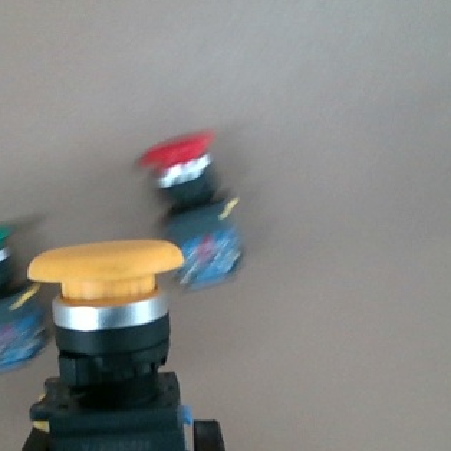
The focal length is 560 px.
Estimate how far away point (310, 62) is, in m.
0.308
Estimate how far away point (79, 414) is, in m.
0.136
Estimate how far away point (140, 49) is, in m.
0.309
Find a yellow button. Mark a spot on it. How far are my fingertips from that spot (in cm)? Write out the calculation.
Where the fingertips would meet: at (126, 448), depth ≈ 16.4 cm
Yellow button: at (104, 273), depth ≈ 13.8 cm
Ahead = object depth - fingertip depth = 13.8 - 16.4 = -2.6 cm
Right of the fingertips ≈ -0.4 cm
Down from the fingertips ≈ -5.3 cm
Total distance = √(ahead² + right² + down²) = √((-2.6)² + (-0.4)² + (-5.3)²) = 5.9 cm
